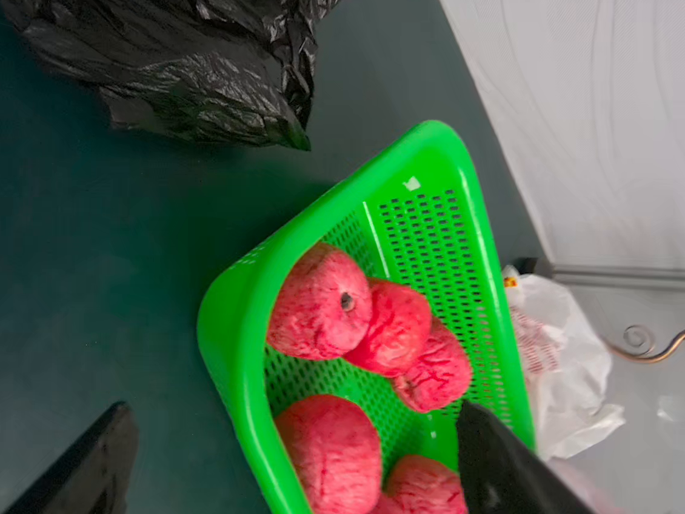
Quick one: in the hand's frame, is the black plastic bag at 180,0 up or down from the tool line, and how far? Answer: up by 8.0 cm
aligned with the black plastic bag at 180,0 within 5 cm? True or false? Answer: false
